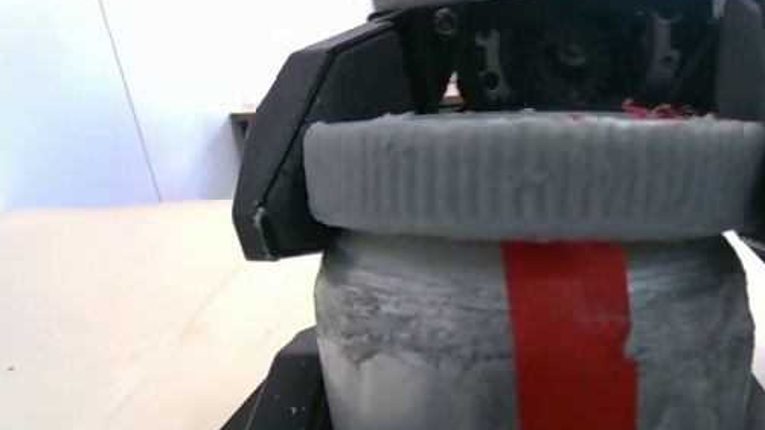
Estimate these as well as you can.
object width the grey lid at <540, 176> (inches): 0.5
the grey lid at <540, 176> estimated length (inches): 1.8
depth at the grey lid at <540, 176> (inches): 2.2
